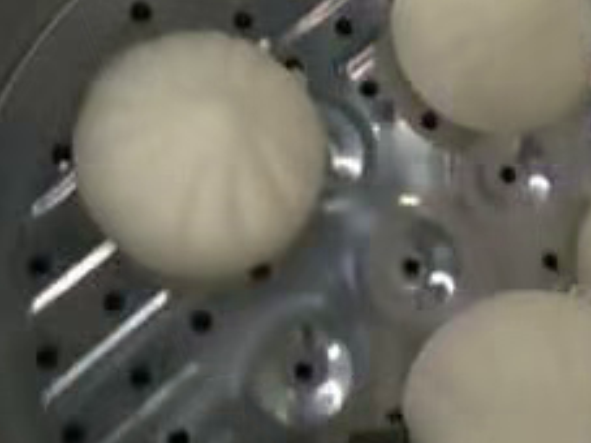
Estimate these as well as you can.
The depth of the surface at (27, 139) is 0.295 meters.
The surface at (222, 251) appears at a camera distance of 0.265 meters.
The range from the camera to the surface at (488, 69) is 0.278 meters.
From the lens, the surface at (318, 175) is about 0.275 meters away.
The surface at (63, 196) has a depth from the camera of 0.295 meters.
